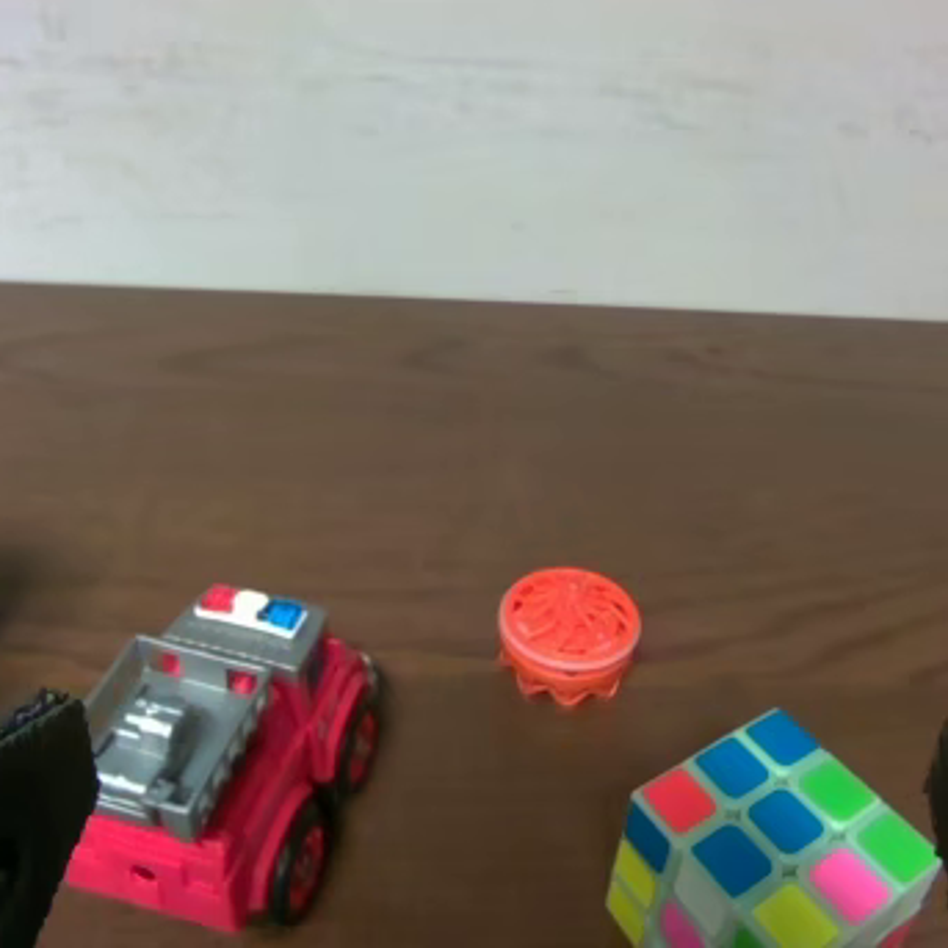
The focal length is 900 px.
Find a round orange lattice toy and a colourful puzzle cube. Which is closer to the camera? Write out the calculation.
Round orange lattice toy: at (570, 617), depth ≈ 32.7 cm
Colourful puzzle cube: at (772, 860), depth ≈ 21.5 cm
Depths: 21.5 < 32.7
Closer: colourful puzzle cube
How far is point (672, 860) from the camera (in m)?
0.221
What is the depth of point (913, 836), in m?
0.224
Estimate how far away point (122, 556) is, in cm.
37.1
